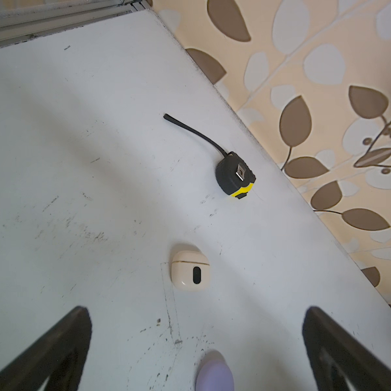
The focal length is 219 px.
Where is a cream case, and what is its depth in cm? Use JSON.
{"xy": [190, 270], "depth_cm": 26.7}
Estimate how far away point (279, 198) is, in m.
0.512
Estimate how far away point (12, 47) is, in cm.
25.0
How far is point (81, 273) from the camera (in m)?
0.212
